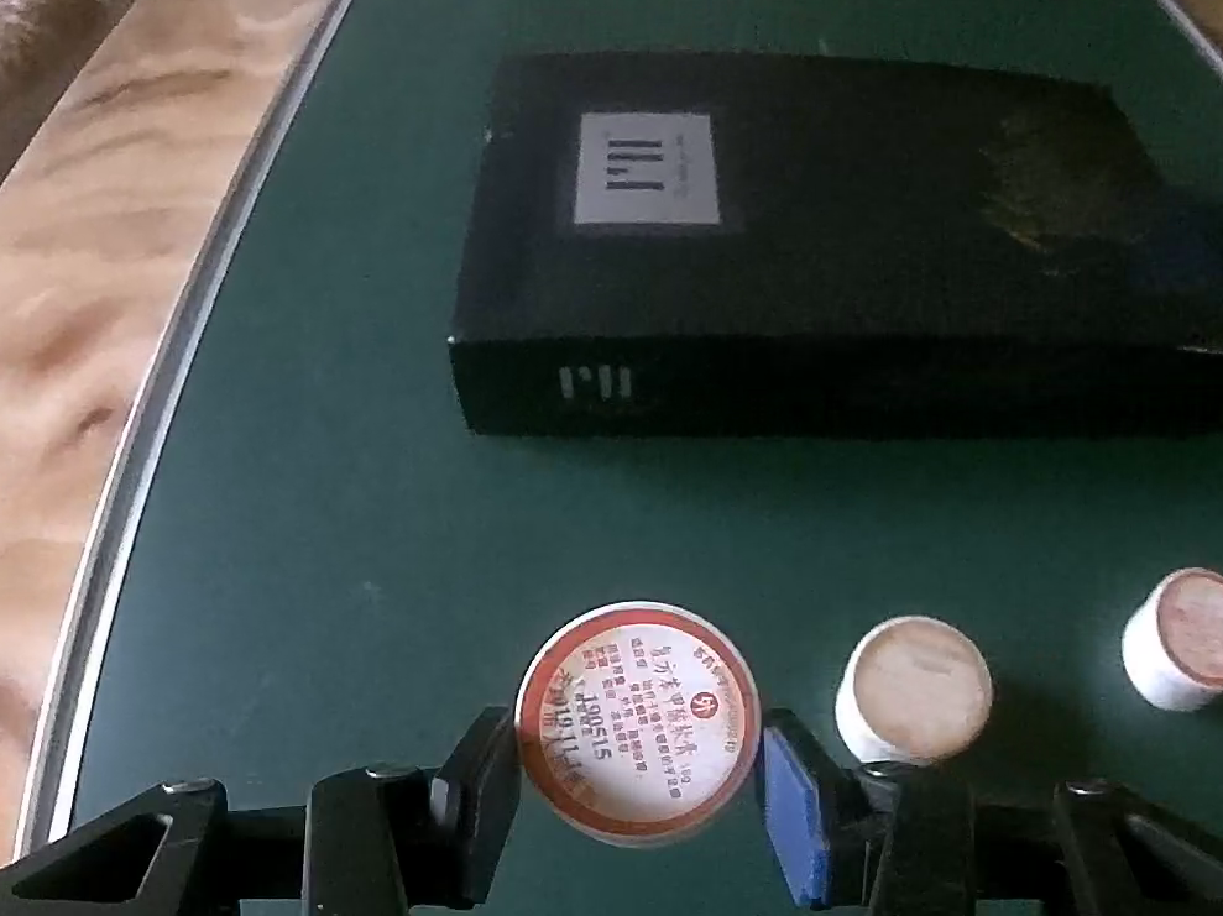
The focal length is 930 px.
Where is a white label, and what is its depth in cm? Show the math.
Location: (644, 166)
Opposite edges: (578, 168), (715, 169)
Size in pixels = sqrt((715 - 578)^2 + (169 - 168)^2) = 137 px
Real size ≈ 4.6 cm
Depth = focal length * real size / size in pixels = 930 * 4.6 / 137 = 31.2 cm
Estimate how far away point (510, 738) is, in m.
0.129
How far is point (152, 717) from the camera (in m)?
0.248
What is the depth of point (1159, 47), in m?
0.444
